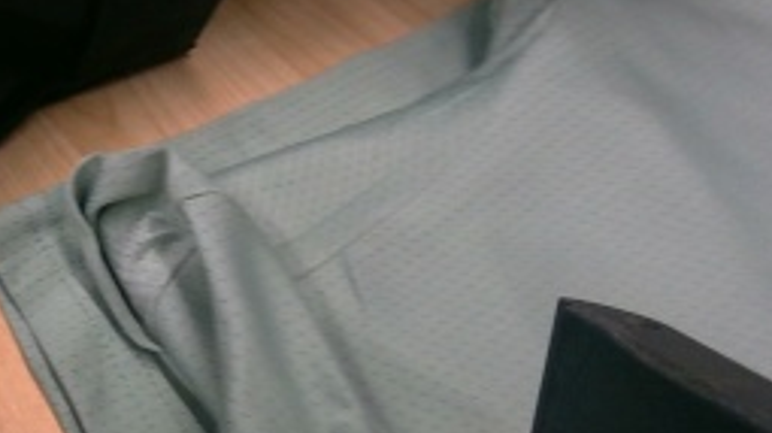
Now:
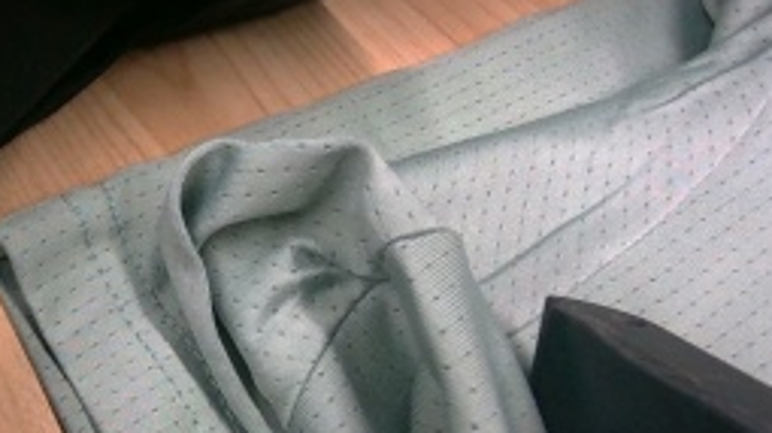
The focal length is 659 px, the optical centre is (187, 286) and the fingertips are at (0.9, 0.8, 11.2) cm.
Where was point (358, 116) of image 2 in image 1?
[224, 134]
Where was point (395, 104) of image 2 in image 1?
[252, 124]
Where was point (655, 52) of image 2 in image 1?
[450, 72]
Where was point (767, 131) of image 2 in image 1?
[496, 121]
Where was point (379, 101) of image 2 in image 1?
[241, 123]
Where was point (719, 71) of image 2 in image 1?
[473, 83]
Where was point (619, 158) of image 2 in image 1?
[395, 148]
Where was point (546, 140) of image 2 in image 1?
[344, 140]
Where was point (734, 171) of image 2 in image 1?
[471, 150]
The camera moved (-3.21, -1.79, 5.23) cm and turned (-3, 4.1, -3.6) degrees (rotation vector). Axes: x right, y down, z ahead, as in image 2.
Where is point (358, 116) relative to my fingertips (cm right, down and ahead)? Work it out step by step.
Same point in image 1: (224, 134)
Lens distortion: small
With the camera's turn undone = (224, 134) rotated by (3, -4.1, 3.6) degrees = (188, 99)
Parallax in x = 188 - 358 = -170 px
Pixels from centre = 188 - 187 = 1 px
Depth = (focal length * move right - pixels from centre * move ahead) / parallax = (659 * (-3.21) - 1 * 5.23) / (-170) = (-2115.39 - 5.23) / (-170) = -2120.62 / (-170) = 12.5 cm
Right of the camera = (x - centre x) * depth / focal length = (358 - 187) * 12.5 / 659 = 3.2 cm
Down from the camera = (y - centre y) * depth / focal length = (116 - 286) * 12.5 / 659 = -3.2 cm
Offset = (right, down, depth) - fingertips = (3.2, -3.2, 12.5) - (0.9, 0.8, 11.2) = (2.3, -4.0, 1.3) cm
Would the fingertips close on that exact spot? no
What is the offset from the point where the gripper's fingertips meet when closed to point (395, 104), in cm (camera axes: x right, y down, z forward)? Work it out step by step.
Same point in image 1: (252, 124)
Lens distortion: small
With the camera's turn undone = (252, 124) rotated by (3, -4.1, 3.6) degrees = (216, 91)
Parallax in x = 216 - 395 = -179 px
Pixels from centre = 216 - 187 = 29 px
Depth = (focal length * move right - pixels from centre * move ahead) / parallax = (659 * (-3.21) - 29 * 5.23) / (-179) = (-2115.39 - 151.67) / (-179) = -2267.06 / (-179) = 12.7 cm
Right of the camera = (x - centre x) * depth / focal length = (395 - 187) * 12.7 / 659 = 4.0 cm
Down from the camera = (y - centre y) * depth / focal length = (104 - 286) * 12.7 / 659 = -3.5 cm
Offset = (right, down, depth) - fingertips = (4.0, -3.5, 12.7) - (0.9, 0.8, 11.2) = (3.1, -4.3, 1.5) cm
Would the fingertips close on that exact spot? no
